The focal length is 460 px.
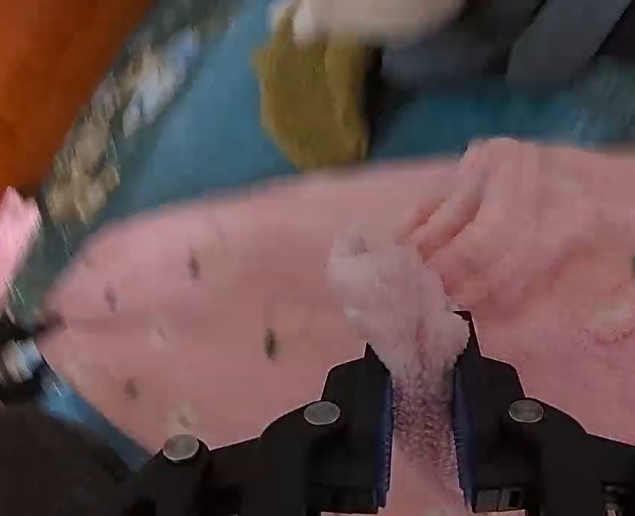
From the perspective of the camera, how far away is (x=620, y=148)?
21.0 cm

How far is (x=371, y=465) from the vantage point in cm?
7.5

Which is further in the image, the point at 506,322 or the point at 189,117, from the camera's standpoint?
the point at 189,117

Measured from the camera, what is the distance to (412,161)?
301 mm

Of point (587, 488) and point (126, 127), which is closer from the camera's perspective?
point (587, 488)

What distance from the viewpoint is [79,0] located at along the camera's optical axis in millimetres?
850

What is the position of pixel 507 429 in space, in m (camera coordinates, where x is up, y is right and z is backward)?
(-0.032, 0.033, -0.075)

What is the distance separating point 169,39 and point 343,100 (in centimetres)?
64.7

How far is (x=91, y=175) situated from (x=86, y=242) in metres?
0.158

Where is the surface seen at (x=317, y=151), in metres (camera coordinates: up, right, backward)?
(0.081, -0.001, -0.346)

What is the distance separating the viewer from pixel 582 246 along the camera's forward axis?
0.174 metres

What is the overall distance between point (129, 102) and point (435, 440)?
805mm

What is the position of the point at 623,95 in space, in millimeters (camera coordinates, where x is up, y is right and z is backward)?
(97, 182, -218)

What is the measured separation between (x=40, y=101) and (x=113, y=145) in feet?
1.181

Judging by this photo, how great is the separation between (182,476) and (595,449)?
0.229 feet

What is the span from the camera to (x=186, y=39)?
714mm

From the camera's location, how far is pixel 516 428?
0.239 ft

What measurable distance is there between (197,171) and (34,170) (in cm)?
64.7

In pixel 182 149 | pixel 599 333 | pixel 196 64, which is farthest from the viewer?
pixel 196 64

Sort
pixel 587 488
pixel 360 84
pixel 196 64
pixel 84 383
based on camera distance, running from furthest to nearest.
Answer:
1. pixel 196 64
2. pixel 84 383
3. pixel 360 84
4. pixel 587 488

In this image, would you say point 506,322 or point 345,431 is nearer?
point 345,431

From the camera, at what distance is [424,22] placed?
21.3 cm

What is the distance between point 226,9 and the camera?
26.34 inches
